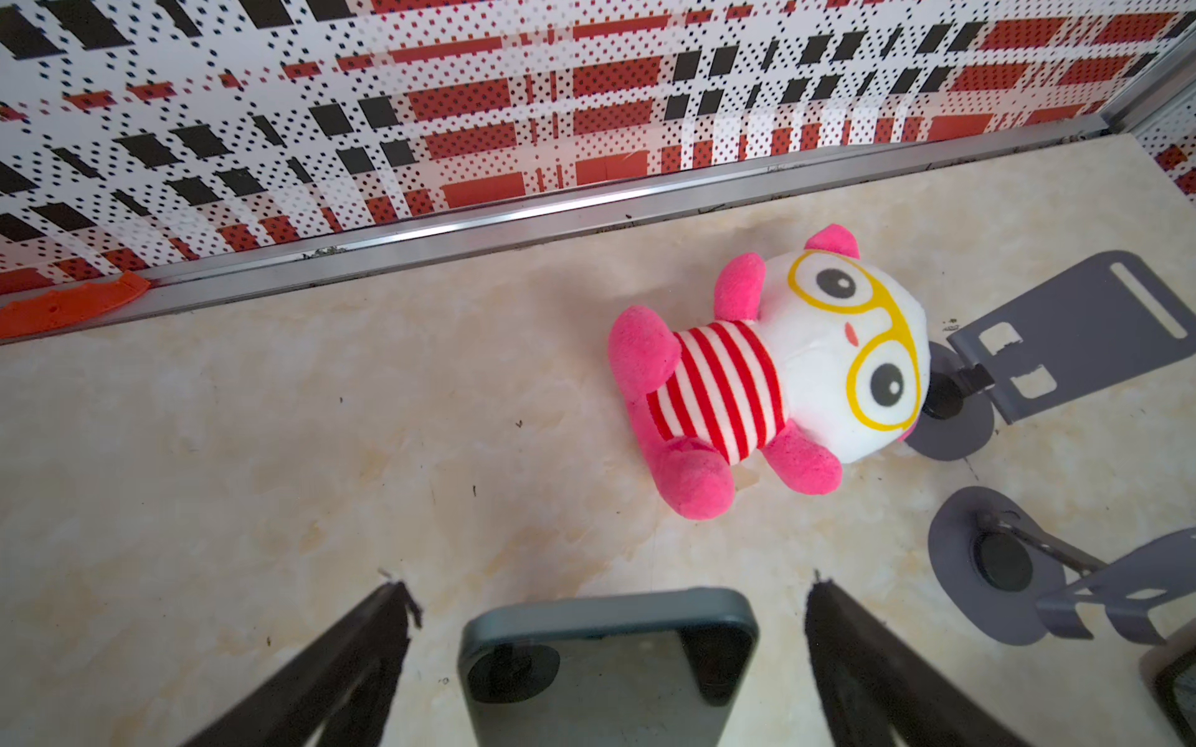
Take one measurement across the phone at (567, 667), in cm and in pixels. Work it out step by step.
True size ≈ 7.0 cm
Edge pixels: (457, 667), (747, 667)
Size in pixels = 747 − 457 = 290 px
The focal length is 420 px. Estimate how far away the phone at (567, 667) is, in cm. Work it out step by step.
Depth = focal length × true size / size in pixels = 420 × 7.0 / 290 = 10.1 cm
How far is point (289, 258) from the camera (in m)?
0.34
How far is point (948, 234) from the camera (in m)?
0.36
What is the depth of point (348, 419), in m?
0.28
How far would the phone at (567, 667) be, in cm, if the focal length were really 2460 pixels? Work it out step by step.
Depth = focal length × true size / size in pixels = 2460 × 7.0 / 290 = 59.4 cm
